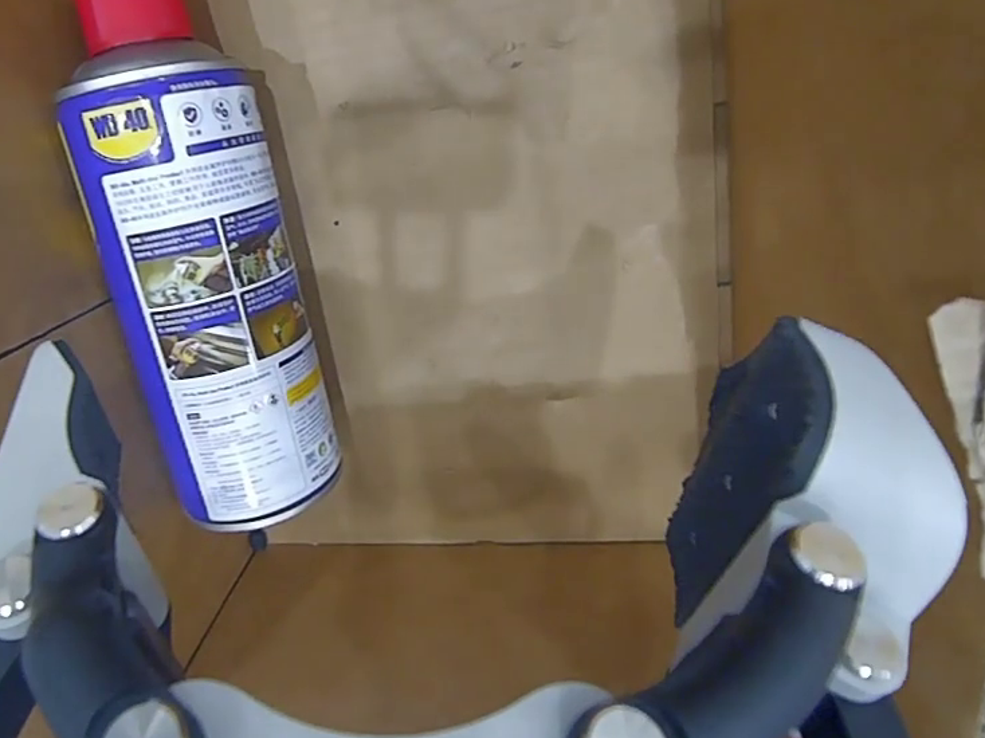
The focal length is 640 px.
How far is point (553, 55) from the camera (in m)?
0.217
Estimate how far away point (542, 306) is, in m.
0.247
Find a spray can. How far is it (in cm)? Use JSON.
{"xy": [160, 122], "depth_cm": 18.8}
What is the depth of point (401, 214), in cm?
24.6
